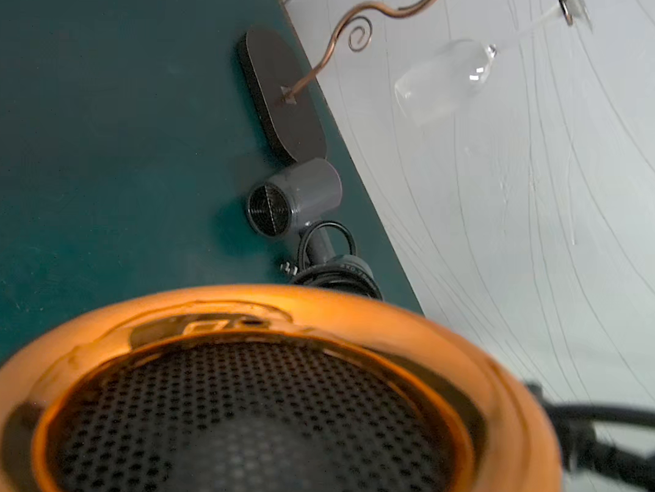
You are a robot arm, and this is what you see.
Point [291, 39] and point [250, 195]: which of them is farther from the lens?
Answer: point [291, 39]
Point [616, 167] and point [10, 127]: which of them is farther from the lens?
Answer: point [616, 167]
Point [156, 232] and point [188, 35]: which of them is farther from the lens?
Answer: point [188, 35]
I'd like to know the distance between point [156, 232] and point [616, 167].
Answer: 0.609 m
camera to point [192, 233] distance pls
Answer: 0.418 m
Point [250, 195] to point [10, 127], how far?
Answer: 0.249 m
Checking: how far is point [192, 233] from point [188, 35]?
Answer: 0.260 m
